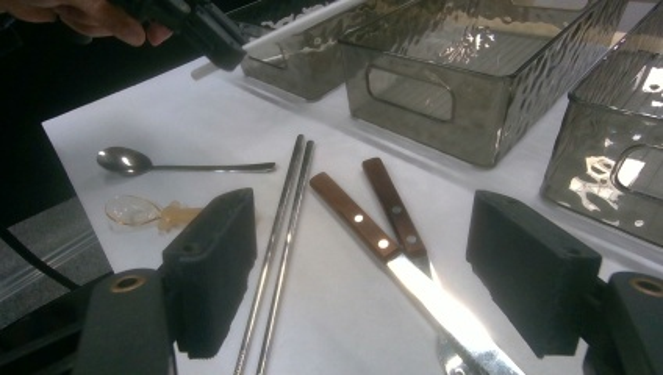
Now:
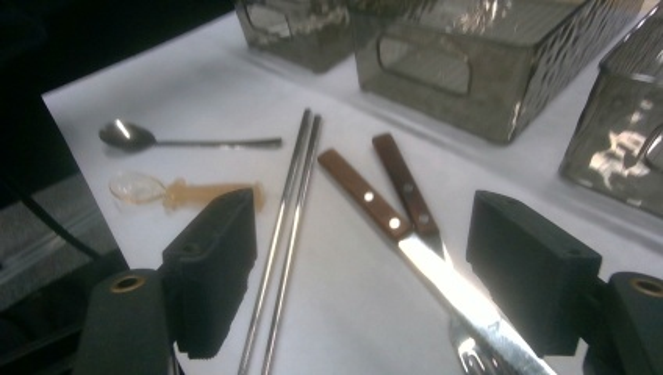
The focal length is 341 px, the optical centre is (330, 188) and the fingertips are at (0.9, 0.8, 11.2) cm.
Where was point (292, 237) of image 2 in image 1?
[284, 258]
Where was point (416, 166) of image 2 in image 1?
[405, 189]
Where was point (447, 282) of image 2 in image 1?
[434, 300]
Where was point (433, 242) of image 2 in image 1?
[421, 262]
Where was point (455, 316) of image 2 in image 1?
[443, 334]
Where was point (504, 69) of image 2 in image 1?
[484, 97]
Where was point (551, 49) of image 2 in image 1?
[526, 79]
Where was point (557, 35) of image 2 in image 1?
[531, 66]
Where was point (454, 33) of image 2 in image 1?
[438, 64]
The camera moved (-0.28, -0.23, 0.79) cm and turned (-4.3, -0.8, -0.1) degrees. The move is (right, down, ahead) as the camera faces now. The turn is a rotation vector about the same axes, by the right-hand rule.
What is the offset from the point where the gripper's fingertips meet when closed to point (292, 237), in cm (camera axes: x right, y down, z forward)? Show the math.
Match in image 1: (284, 258)
Lens distortion: small
Corrected for the turn = (284, 258) rotated by (4.3, 0.8, 0.1) degrees = (289, 232)
Shift in y = 232 - 237 = -5 px, too small to triangulate
Estimated depth ≈ 22.3 cm
Right of the camera = (x - centre x) * depth / focal length = (292 - 330) * 22.3 / 341 = -2.5 cm
Down from the camera = (y - centre y) * depth / focal length = (237 - 188) * 22.3 / 341 = 3.2 cm
From the fingertips = (right, down, depth) - fingertips = (-2.5, 3.2, 22.3) - (0.9, 0.8, 11.2) = (-3.4, 2.4, 11.1) cm
Between the fingers? no
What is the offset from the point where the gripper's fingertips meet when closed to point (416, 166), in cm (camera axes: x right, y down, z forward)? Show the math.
Match in image 1: (405, 189)
Lens distortion: small
Corrected for the turn = (405, 189) rotated by (4.3, 0.8, 0.1) degrees = (410, 163)
Shift in x = 410 - 416 = -6 px, too small to triangulate
Estimated depth ≈ 24.8 cm
Right of the camera = (x - centre x) * depth / focal length = (416 - 330) * 24.8 / 341 = 6.3 cm
Down from the camera = (y - centre y) * depth / focal length = (166 - 188) * 24.8 / 341 = -1.6 cm
From the fingertips = (right, down, depth) - fingertips = (6.3, -1.6, 24.8) - (0.9, 0.8, 11.2) = (5.4, -2.4, 13.6) cm
Between the fingers? no
